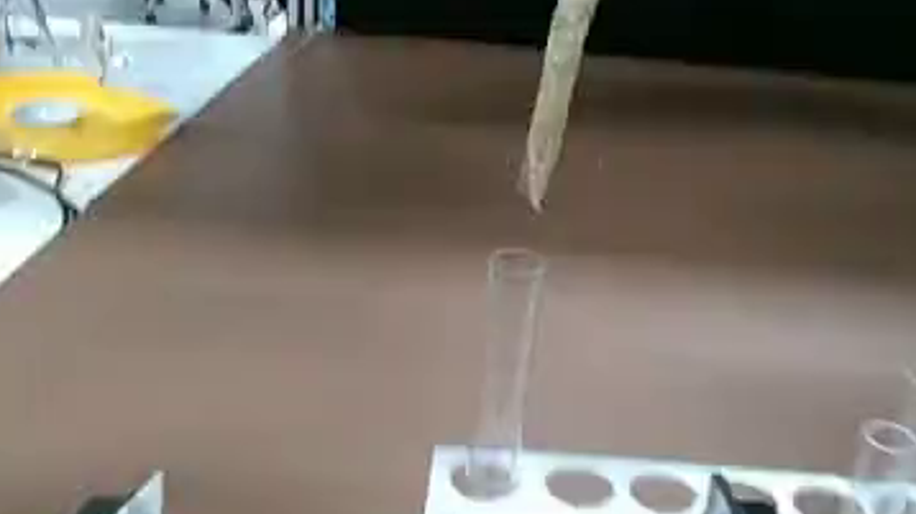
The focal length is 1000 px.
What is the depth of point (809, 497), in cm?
34.4
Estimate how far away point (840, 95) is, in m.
1.36
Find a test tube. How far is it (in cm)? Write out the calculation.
Position in the image: (518, 269)
Opposite edges: (492, 495), (519, 249)
Span in the image = √((519 - 492)² + (495 - 249)²) = 247 px
Actual span ≈ 8.6 cm
Depth = focal length · actual span / span in the image = 1000 · 8.6 / 247 = 34.8 cm
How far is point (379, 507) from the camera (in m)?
0.46
